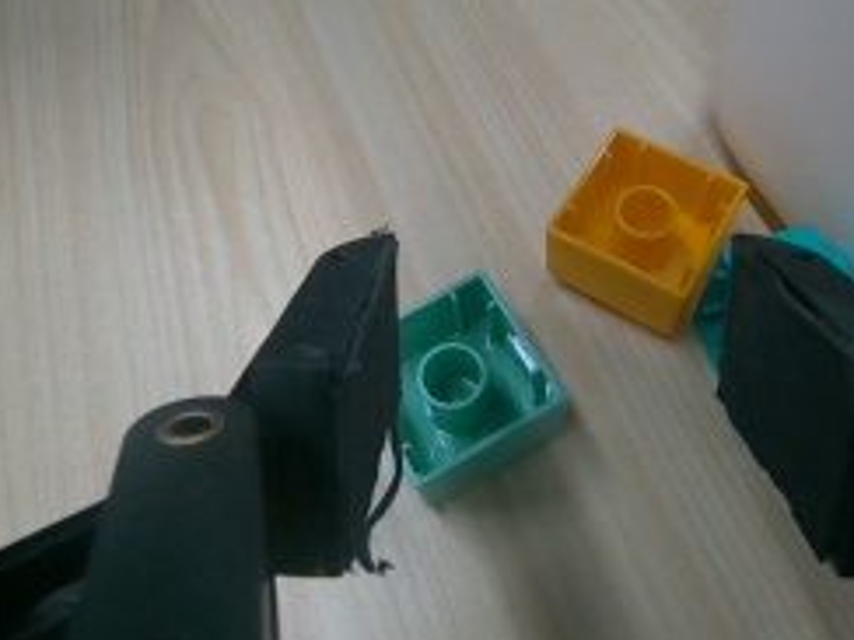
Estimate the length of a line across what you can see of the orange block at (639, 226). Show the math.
Actual span: about 3.5 cm
Opposite edges: (603, 300), (675, 156)
Span in pixels = sqrt((675 - 603)^2 + (300 - 156)^2) = 161 px
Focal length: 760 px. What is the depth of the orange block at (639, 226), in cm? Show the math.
Depth = focal length * actual span / span in pixels = 760 * 3.5 / 161 = 16.5 cm
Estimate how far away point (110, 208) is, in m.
0.193
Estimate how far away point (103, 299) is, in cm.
18.0
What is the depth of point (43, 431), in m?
0.163
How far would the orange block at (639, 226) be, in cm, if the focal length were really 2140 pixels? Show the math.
Depth = focal length * actual span / span in pixels = 2140 * 3.5 / 161 = 46.5 cm
